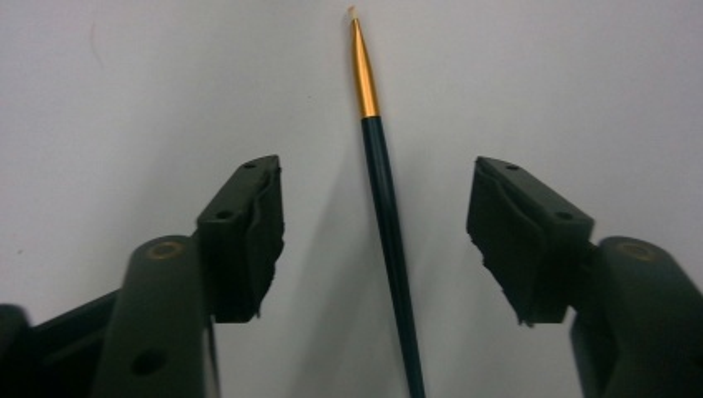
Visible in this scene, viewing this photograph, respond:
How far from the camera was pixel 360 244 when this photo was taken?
134mm

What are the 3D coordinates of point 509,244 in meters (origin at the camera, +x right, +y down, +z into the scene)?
(0.037, 0.011, 0.084)

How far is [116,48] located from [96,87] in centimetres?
1.6

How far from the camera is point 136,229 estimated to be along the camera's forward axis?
0.133 m

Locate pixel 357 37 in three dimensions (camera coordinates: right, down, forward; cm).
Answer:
(0.2, -6.0, 13.3)

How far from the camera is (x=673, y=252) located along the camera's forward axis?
13.5 cm

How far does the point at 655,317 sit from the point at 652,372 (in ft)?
0.034

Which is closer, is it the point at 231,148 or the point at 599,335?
the point at 599,335

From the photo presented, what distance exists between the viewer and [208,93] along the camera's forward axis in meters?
0.135

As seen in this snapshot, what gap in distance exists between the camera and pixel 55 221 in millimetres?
132

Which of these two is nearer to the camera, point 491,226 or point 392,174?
point 491,226

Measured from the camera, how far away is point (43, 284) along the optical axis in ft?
0.432

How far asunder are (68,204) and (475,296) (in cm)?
15.5

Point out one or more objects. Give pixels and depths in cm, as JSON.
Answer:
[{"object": "thin paintbrush", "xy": [382, 199], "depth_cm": 13.1}]

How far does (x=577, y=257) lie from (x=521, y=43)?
9.8 centimetres

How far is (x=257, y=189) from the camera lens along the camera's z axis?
88 millimetres

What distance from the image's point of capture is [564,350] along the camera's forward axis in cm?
13.3

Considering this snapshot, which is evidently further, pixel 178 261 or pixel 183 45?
pixel 183 45
